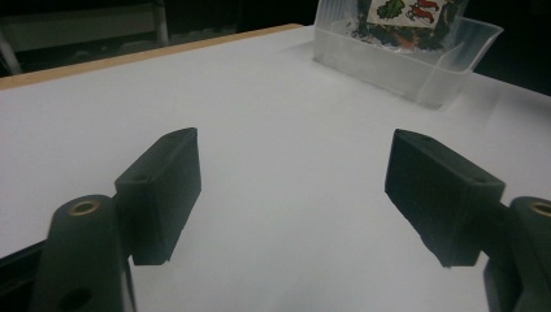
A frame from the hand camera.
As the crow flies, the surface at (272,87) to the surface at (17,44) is 1.442 meters.
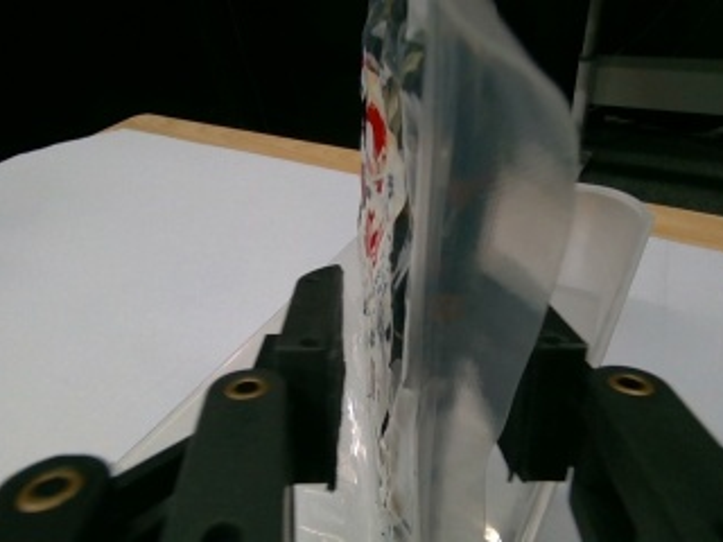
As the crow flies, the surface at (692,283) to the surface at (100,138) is 0.626 meters.
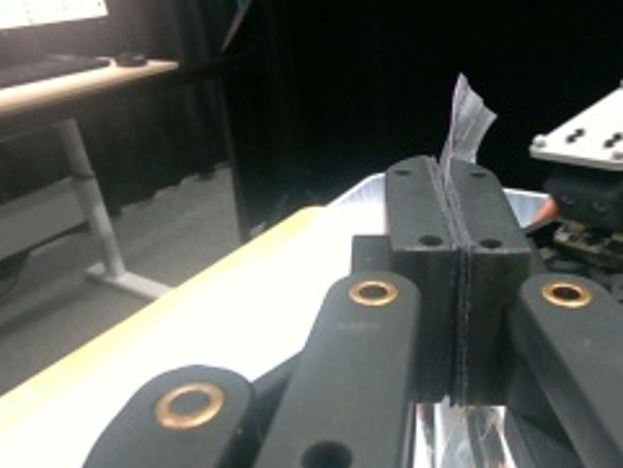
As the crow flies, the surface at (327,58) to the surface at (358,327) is 1.326 meters.
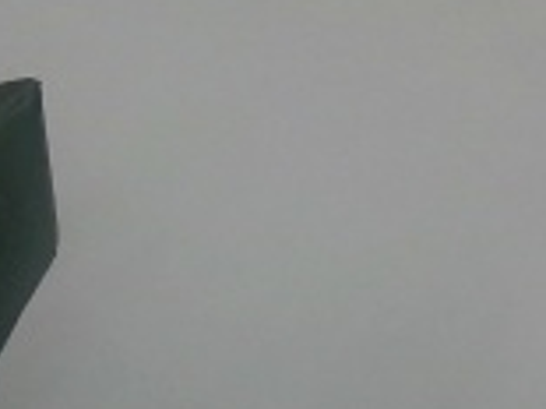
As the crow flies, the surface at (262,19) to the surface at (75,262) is 0.140 meters.
